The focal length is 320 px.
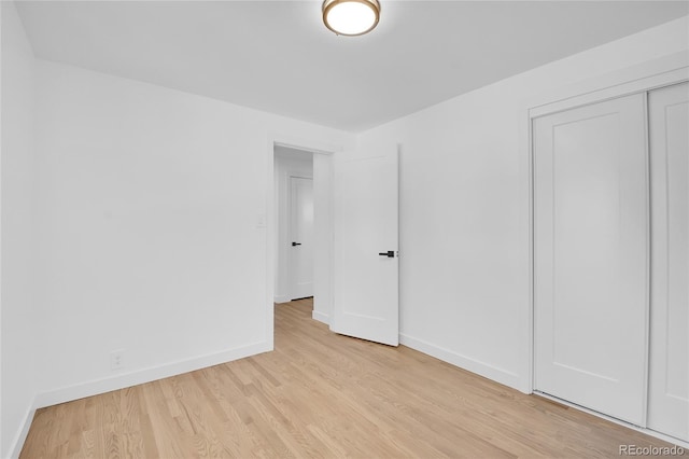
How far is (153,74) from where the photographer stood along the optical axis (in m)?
2.52

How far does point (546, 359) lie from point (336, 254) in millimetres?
2265

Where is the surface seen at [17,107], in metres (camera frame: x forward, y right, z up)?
(1.82, -1.84, 0.69)

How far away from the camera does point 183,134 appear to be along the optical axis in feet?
9.28

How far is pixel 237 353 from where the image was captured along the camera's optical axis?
10.0 ft

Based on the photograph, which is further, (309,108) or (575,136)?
(309,108)

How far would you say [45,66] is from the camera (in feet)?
7.49

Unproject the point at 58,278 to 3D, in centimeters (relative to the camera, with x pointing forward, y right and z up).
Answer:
(230, -204, -35)

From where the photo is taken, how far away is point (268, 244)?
3.29 metres

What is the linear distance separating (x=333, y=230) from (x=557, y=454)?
111 inches

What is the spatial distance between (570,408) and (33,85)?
14.2 ft

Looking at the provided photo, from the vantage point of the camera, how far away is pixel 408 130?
3.44m

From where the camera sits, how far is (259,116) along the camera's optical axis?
3271mm

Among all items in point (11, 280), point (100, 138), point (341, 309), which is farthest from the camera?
point (341, 309)

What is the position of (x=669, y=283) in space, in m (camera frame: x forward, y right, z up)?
(1.91, 1.93, -0.32)

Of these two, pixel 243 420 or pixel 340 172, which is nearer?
pixel 243 420

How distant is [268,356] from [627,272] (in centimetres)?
293

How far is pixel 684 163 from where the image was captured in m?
1.85

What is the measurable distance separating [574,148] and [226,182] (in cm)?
285

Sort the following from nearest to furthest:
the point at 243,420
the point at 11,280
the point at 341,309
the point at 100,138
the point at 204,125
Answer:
1. the point at 11,280
2. the point at 243,420
3. the point at 100,138
4. the point at 204,125
5. the point at 341,309

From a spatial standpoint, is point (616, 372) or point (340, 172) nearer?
point (616, 372)

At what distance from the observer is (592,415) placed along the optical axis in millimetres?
2156

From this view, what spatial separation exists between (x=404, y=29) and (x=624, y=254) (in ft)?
6.52
